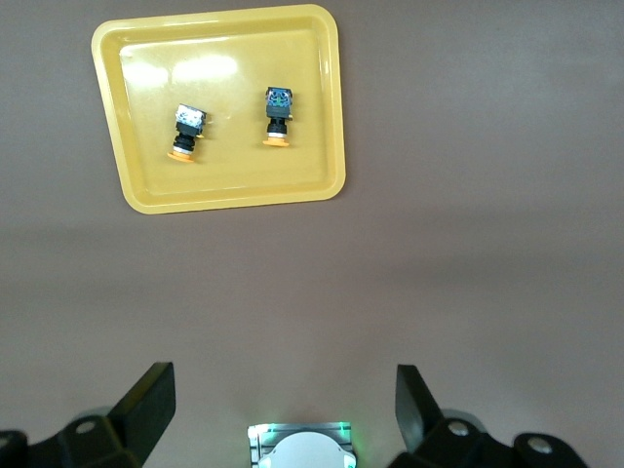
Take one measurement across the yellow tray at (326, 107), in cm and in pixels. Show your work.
Actual span: about 33.7 cm
Edges: (106, 120), (341, 100)
Span in the image = sqrt((341 - 106)^2 + (120 - 100)^2) = 236 px
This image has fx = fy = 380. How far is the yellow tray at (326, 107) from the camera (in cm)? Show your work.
Distance = focal length * actual span / span in the image = 380 * 33.7 / 236 = 54.3 cm
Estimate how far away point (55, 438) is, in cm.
10.4
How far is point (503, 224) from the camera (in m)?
0.615
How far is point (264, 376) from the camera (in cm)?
68.9
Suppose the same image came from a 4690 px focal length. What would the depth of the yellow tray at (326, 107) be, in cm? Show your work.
Distance = focal length * actual span / span in the image = 4690 * 33.7 / 236 = 669.7 cm
